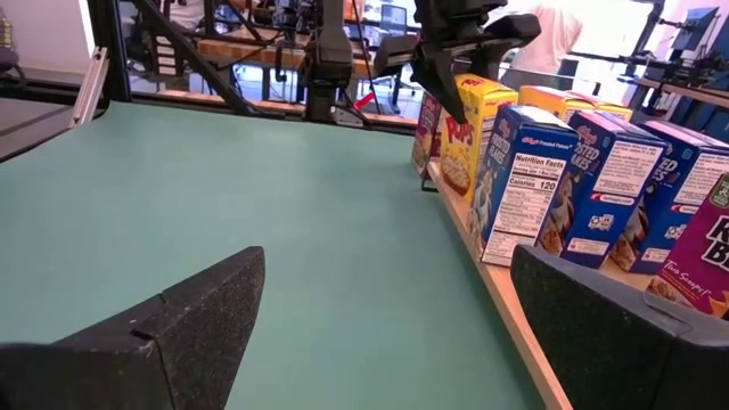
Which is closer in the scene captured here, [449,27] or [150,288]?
[150,288]

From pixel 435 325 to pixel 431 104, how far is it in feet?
1.125

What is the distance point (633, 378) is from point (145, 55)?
80.0 cm

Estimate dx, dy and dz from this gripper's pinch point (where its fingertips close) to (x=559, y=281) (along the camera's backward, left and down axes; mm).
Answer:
(23, -34, -1)

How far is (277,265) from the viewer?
0.354 meters

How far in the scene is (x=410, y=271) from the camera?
1.261 ft

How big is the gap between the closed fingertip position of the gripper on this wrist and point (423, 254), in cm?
31.2

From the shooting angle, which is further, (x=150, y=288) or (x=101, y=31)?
(x=101, y=31)

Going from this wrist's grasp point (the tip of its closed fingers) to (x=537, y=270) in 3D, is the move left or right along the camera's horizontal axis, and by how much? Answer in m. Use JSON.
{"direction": "right", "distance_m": 0.033}

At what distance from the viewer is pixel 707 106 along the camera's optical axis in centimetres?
287.4

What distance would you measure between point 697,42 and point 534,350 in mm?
3995

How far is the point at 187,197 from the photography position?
42.9cm

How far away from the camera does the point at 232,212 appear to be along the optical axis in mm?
420

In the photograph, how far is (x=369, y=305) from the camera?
1.085 feet

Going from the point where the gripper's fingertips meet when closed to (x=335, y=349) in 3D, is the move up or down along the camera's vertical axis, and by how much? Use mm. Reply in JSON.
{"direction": "down", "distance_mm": 91}

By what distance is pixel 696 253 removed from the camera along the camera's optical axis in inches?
8.97

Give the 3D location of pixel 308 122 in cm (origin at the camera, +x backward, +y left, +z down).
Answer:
(-73.9, 11.6, -16.5)

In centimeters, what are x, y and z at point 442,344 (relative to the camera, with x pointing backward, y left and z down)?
(-30.4, -6.2, 11.3)

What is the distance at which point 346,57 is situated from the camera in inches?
25.64

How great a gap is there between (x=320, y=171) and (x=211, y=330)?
0.484m

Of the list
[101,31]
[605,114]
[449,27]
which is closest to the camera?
[605,114]

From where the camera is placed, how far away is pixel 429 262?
404mm

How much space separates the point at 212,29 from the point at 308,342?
1715 mm

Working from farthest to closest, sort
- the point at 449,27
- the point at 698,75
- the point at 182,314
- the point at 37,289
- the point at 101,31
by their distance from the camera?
1. the point at 698,75
2. the point at 101,31
3. the point at 449,27
4. the point at 37,289
5. the point at 182,314

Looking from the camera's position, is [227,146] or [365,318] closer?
[365,318]

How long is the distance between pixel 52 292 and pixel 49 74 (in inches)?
18.78

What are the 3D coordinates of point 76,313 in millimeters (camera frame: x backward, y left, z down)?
(-269, 211, 79)
